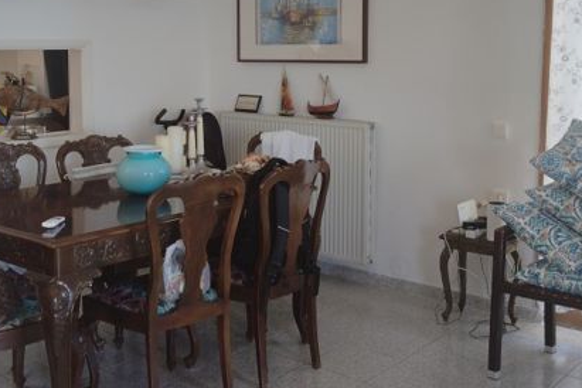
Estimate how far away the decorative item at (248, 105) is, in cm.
571.7
